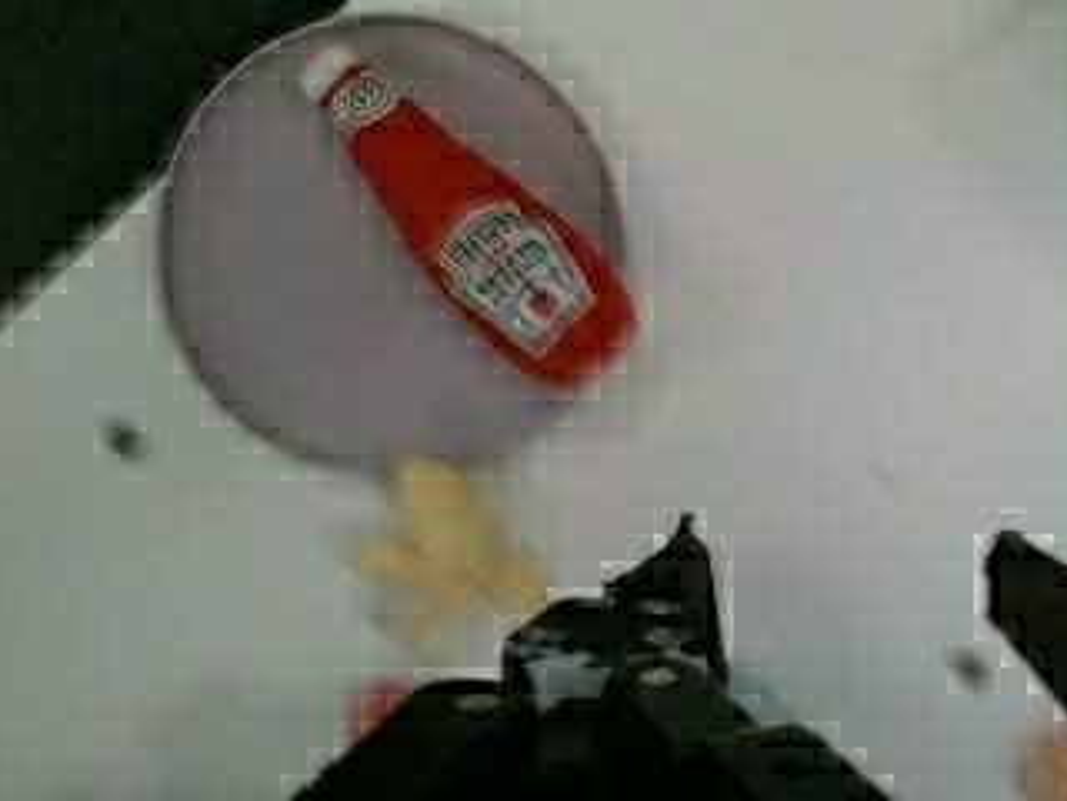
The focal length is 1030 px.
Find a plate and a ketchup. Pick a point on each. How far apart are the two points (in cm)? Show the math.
Plate: pixel (268, 318), depth ≈ 54.4 cm
Ketchup: pixel (475, 251), depth ≈ 51.4 cm
Gap across the image ≈ 11.8 cm
Depth gap = 54.4 − 51.4 = 3.0 cm
Straight-line distance = √(gap across the image² + depth gap²) = √(11.8² + 3.0²) = 12.2 cm
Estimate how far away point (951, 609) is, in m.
0.558
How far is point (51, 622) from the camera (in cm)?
53.3
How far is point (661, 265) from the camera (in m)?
0.561
